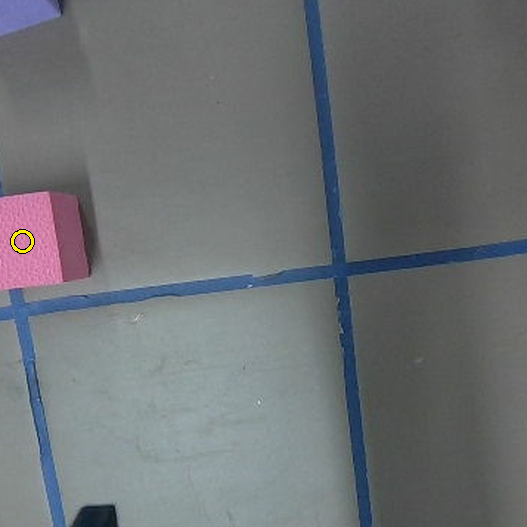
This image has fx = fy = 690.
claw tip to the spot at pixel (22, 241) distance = 351 millimetres
